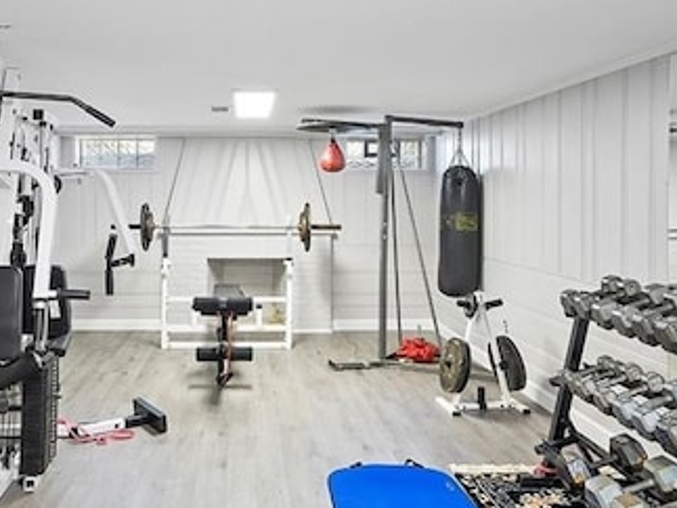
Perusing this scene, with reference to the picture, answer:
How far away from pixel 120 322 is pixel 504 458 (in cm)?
445

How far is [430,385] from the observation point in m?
5.22

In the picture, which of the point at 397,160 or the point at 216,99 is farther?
the point at 397,160

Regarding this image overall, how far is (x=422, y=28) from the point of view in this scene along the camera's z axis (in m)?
2.74

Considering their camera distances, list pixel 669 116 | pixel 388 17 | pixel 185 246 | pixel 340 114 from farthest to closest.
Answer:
pixel 185 246 → pixel 340 114 → pixel 669 116 → pixel 388 17

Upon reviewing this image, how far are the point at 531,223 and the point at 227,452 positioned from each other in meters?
2.78

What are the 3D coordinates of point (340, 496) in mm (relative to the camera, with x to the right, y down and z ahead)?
(-15, 1188, 3207)

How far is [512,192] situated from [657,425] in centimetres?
276

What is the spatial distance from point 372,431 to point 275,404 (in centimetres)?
82

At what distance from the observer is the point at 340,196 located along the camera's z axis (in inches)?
275

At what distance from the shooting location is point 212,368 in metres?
5.56

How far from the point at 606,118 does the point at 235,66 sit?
2.22 metres

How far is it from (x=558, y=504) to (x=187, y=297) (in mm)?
4281

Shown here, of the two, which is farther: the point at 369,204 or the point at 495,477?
the point at 369,204

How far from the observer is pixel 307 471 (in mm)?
3505

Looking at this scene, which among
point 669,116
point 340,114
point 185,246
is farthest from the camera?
point 185,246

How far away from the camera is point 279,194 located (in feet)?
22.5

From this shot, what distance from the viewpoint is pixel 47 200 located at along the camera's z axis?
8.15 feet

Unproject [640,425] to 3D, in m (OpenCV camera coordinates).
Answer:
(1.18, 0.67, 2.77)

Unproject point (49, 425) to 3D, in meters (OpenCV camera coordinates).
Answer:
(-1.55, 0.91, 3.17)

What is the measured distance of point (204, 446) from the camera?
3759 millimetres

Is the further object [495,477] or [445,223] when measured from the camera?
[445,223]

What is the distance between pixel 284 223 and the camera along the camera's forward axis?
687 cm
